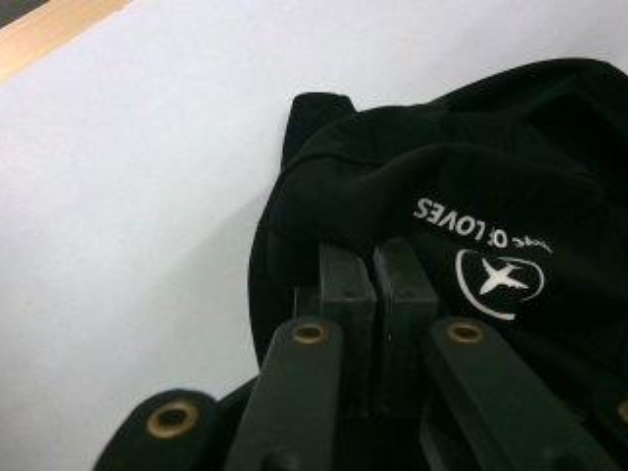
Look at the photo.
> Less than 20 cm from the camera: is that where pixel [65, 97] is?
no
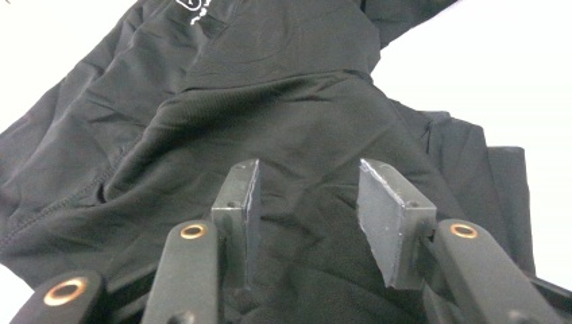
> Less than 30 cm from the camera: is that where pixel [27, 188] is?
yes
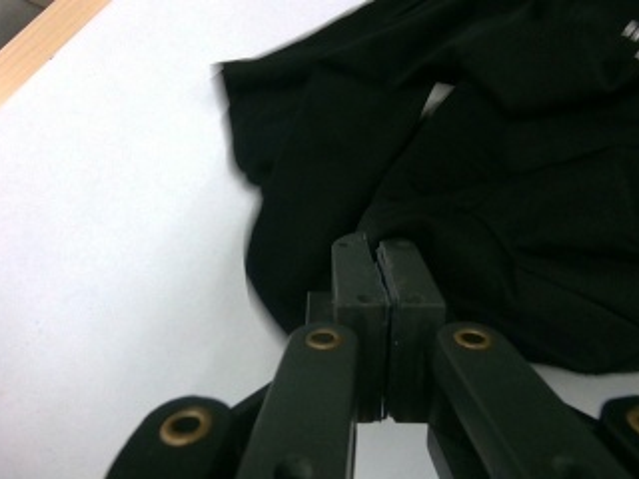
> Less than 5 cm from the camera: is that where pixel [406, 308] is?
no
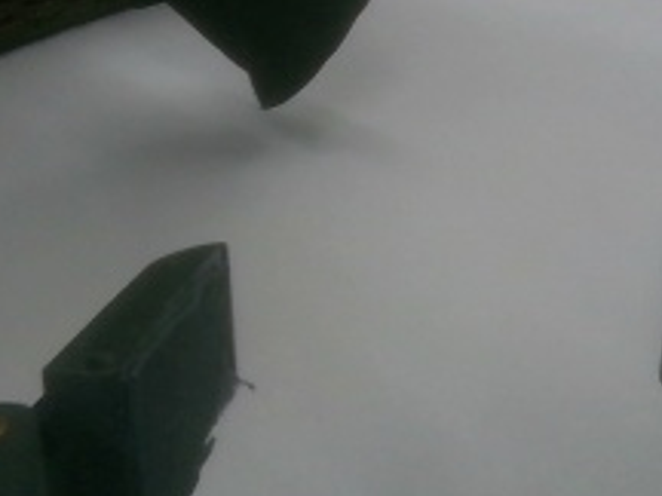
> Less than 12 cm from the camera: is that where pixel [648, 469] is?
no
